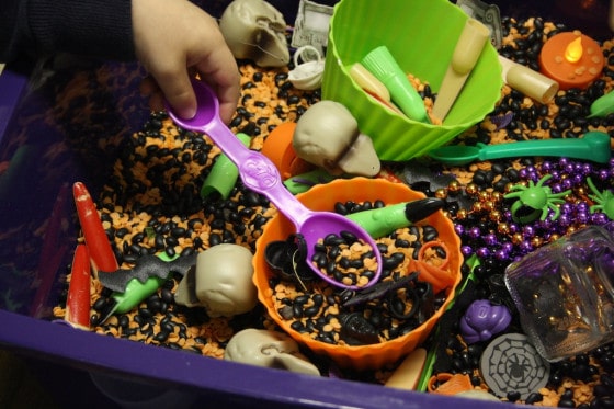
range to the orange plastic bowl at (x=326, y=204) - 535 millimetres
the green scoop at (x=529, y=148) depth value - 564 millimetres
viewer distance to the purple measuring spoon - 514 millimetres
